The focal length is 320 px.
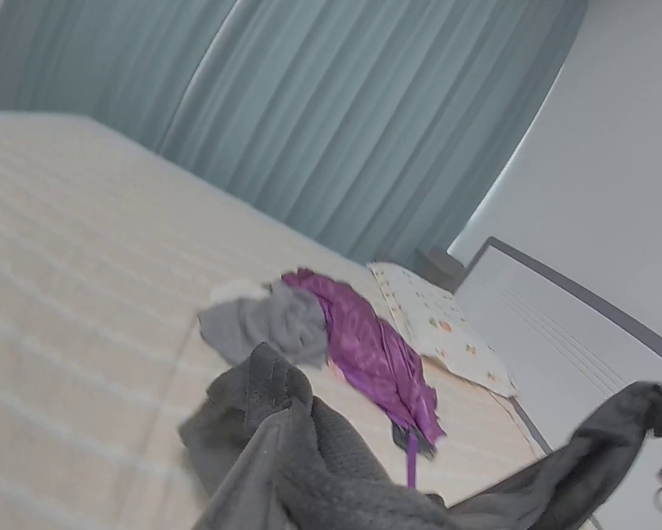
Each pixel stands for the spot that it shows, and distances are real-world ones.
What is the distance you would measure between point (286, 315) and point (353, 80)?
141.3 cm

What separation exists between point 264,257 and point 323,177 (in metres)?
0.852

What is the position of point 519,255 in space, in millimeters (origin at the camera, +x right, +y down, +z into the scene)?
(805, -35, 1246)

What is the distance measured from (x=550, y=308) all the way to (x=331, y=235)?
1122 millimetres

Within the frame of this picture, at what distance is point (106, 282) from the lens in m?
0.418

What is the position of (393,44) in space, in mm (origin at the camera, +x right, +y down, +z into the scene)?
(337, -1124, 1405)

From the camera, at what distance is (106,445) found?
0.235m

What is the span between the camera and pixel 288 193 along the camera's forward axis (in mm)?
1637

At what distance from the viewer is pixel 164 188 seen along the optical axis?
3.029 feet

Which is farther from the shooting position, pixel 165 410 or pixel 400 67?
pixel 400 67

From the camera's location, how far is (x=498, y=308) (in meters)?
1.199

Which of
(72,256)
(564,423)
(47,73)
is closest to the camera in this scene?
(72,256)

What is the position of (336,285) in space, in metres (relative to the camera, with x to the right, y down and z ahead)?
(0.011, 0.039, 0.615)

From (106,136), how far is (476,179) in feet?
6.150

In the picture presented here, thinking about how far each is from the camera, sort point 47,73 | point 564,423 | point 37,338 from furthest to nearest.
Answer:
point 47,73 > point 564,423 > point 37,338

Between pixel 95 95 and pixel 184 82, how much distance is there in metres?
0.552

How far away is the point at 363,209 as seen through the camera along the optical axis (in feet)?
5.586

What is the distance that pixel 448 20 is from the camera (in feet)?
4.488

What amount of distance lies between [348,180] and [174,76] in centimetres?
107.6

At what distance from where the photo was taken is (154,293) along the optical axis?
47.3cm

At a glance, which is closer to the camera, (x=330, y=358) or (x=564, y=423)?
(x=330, y=358)

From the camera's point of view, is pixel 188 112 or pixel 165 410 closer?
pixel 165 410

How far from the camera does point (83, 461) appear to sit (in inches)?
8.14
